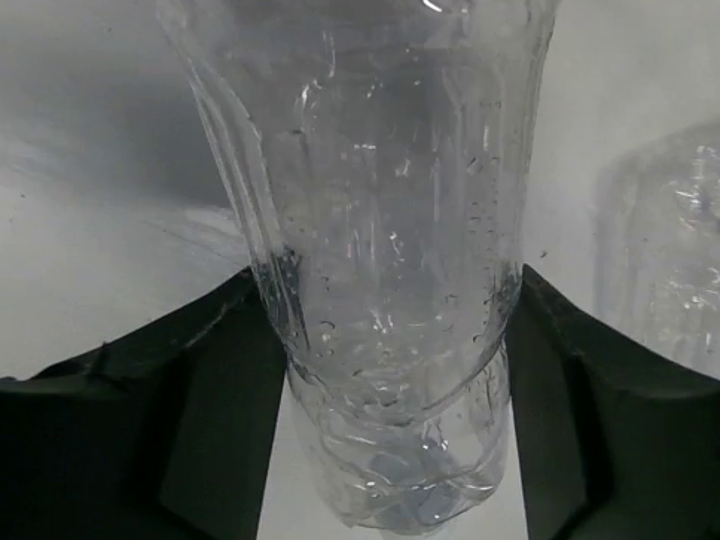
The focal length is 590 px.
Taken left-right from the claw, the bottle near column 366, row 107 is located 0.7 centimetres left.
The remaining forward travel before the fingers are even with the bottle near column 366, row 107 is 2.1 centimetres.
